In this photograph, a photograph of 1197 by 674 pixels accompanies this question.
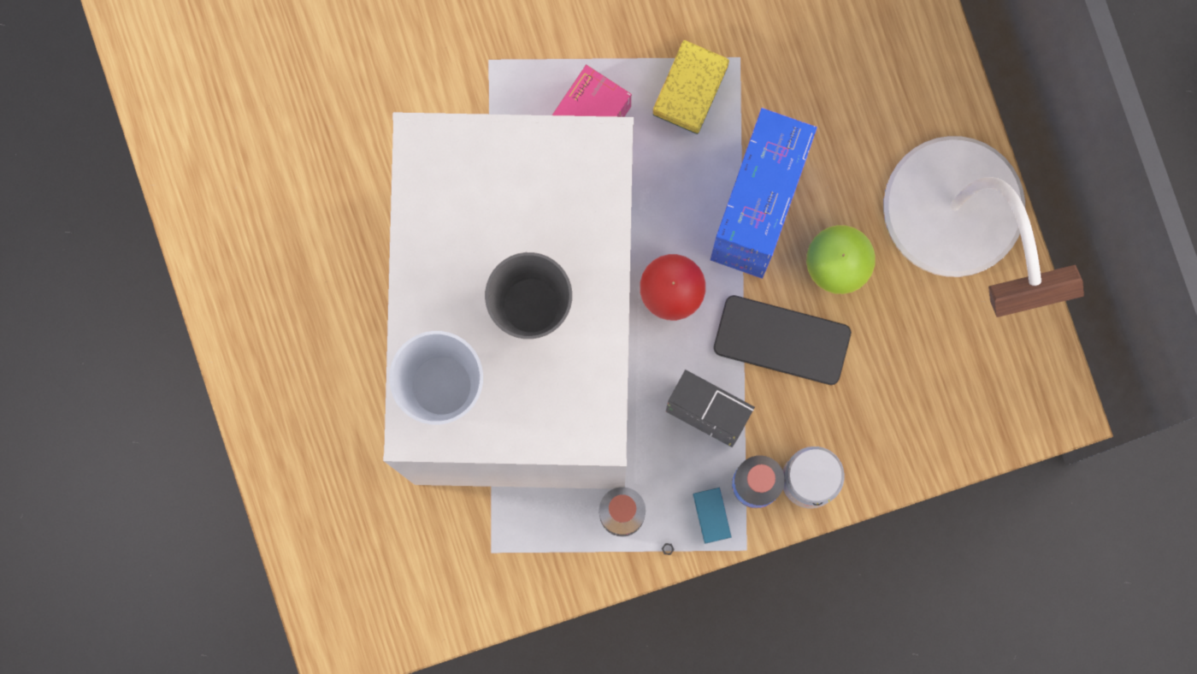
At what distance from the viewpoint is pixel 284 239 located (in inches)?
140.29

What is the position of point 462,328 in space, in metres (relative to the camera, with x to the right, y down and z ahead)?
(-0.133, -0.008, 3.066)

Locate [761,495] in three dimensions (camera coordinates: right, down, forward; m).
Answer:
(0.178, 0.174, 3.424)

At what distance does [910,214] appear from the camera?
354.5 cm

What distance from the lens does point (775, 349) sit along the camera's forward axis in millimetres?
3539

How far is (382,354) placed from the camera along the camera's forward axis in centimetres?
355.0

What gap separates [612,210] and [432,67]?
575mm

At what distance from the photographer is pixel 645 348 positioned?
3.548 m

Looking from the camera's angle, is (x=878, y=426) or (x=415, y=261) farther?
(x=878, y=426)

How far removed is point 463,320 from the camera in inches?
120.76

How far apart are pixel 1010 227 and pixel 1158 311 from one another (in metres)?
0.251

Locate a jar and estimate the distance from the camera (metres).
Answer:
(813,477), 3.435 metres

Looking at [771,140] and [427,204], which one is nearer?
[427,204]

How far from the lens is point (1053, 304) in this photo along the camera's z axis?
3.552 meters

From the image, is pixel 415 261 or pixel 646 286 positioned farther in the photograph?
pixel 646 286

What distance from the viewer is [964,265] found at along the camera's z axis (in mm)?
3539

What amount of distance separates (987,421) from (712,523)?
1.096ft

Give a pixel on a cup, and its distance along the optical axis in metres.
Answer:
[528,295], 3.065 metres

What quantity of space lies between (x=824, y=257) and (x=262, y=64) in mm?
683
